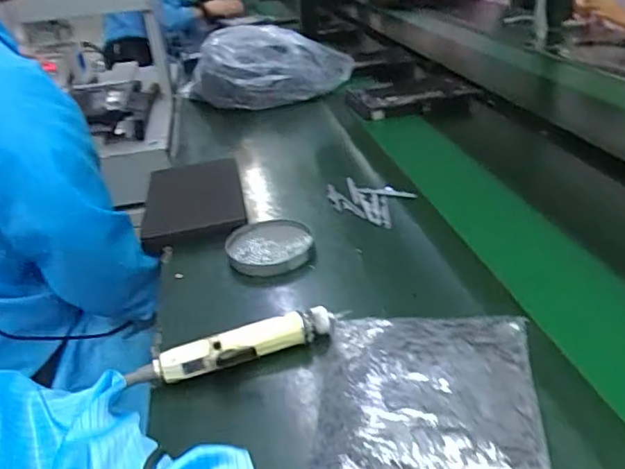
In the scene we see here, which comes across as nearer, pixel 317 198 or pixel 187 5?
pixel 317 198

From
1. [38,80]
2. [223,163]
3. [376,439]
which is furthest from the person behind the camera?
[223,163]

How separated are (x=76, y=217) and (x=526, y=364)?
1.719 feet

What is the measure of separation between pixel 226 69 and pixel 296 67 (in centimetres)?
16.4

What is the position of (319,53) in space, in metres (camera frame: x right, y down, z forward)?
(0.017, -0.422, 1.259)

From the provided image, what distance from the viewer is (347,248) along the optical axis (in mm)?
732

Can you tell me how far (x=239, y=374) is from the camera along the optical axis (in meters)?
0.56

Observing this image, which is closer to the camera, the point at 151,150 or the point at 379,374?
the point at 379,374

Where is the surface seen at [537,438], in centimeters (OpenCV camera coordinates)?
(17.3, 15.8, 41.6)

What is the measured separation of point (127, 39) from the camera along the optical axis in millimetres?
2168

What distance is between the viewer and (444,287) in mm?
619

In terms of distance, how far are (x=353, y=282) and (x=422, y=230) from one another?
0.14 meters

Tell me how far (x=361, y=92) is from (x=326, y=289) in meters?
0.75

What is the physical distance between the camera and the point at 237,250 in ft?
2.35

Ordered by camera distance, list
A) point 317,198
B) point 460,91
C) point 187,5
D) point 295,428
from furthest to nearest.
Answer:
point 187,5
point 460,91
point 317,198
point 295,428

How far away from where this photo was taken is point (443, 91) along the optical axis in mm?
1224

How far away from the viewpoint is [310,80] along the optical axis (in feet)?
4.20

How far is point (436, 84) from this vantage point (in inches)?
49.17

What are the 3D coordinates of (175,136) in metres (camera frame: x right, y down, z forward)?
(-0.324, -0.232, 1.274)

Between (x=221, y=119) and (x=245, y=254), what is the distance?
0.69 m

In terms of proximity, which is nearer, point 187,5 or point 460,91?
point 460,91

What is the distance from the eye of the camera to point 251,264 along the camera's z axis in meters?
0.69

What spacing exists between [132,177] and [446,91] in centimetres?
75.1
